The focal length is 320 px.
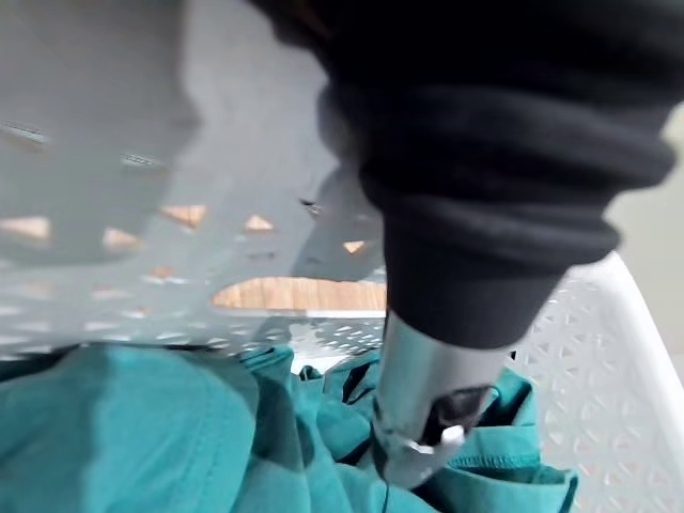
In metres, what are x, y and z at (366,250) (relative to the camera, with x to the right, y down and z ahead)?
(0.005, -0.005, 0.087)

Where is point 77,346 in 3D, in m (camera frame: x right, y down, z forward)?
(-0.078, 0.022, 0.093)

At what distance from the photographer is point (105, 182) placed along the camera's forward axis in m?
0.049

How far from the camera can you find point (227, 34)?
0.123 feet

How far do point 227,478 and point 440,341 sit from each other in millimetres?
74

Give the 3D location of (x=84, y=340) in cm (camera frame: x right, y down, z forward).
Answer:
(-7.5, 2.0, 9.2)

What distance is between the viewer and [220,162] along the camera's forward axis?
0.052 metres

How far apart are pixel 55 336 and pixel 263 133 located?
0.278 ft

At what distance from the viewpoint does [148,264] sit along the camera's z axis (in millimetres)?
69

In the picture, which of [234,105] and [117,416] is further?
[117,416]

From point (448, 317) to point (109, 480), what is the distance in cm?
8.9

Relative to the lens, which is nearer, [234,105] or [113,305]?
[234,105]

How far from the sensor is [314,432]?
0.130m

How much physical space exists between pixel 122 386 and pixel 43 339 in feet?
0.078

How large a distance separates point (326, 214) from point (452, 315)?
3.4cm

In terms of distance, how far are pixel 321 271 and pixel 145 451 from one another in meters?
0.065

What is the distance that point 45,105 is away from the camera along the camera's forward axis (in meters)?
0.038

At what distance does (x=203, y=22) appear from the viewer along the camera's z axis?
0.036 metres

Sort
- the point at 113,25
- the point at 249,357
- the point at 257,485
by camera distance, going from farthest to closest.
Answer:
the point at 249,357, the point at 257,485, the point at 113,25

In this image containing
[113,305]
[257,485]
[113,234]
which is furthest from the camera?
[257,485]

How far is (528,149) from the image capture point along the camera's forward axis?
0.045 meters

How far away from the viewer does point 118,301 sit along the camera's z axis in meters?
0.079

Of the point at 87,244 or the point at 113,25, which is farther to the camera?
the point at 87,244
